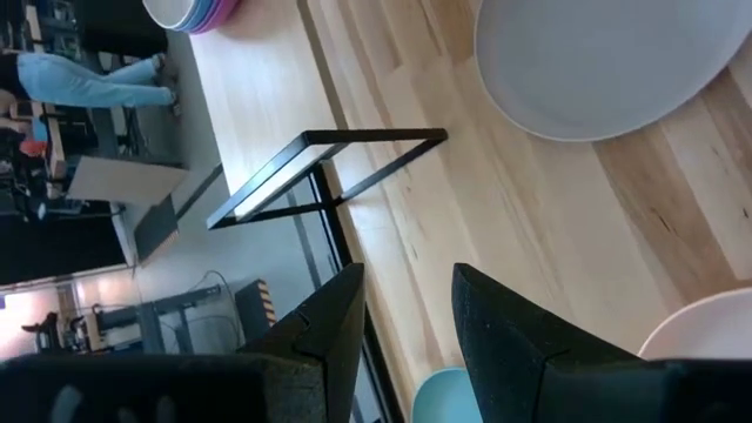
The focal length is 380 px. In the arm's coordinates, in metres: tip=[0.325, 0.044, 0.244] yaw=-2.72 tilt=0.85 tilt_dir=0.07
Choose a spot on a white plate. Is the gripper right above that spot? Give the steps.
White plate: pixel (593, 65)
Spot straight below the gripper: (640, 218)
Error right in the picture ≈ -0.034 m
Error up in the picture ≈ 0.117 m
Picture right, in the arm's axes = (cos(yaw), sin(yaw)) = (cos(-2.72), sin(-2.72)) = (-0.912, -0.409)
Picture up, in the arm's axes = (-sin(yaw), cos(yaw)) = (0.409, -0.912)
Move = error right · picture right + error up · picture up = -0.034 · (-0.912, -0.409) + 0.117 · (0.409, -0.912) = (0.079, -0.093) m
New position = tip + move = (0.325, 0.044) + (0.079, -0.093) = (0.404, -0.049) m
Distance to move = √(0.079² + (-0.093)²) = 0.122 m
Lined up (within 0.02 m)? 0.122 ≥ 0.02, so no
